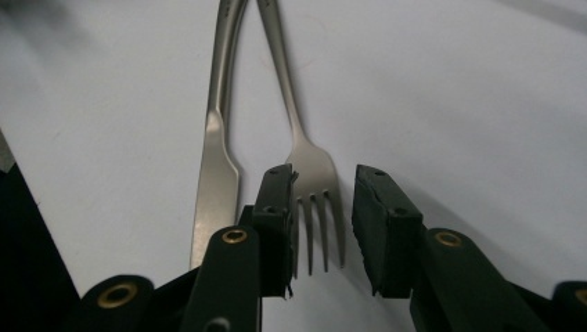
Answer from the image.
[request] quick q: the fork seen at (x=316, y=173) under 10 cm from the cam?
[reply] nope
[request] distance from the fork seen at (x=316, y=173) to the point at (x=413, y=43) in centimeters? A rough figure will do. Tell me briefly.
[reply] ~8 cm
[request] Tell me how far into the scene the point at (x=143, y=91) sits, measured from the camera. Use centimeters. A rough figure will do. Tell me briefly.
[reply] Estimated at 19 cm.
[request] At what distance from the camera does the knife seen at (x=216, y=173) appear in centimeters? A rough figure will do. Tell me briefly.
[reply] About 15 cm.
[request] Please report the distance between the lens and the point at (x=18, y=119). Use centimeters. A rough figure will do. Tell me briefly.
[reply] 22 cm or so.
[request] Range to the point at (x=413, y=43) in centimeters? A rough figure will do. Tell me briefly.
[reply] Close to 14 cm.
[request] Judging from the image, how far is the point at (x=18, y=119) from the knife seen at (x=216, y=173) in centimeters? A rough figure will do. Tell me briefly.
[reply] 18 cm
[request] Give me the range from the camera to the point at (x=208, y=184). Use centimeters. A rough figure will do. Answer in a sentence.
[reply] Its depth is about 15 cm.
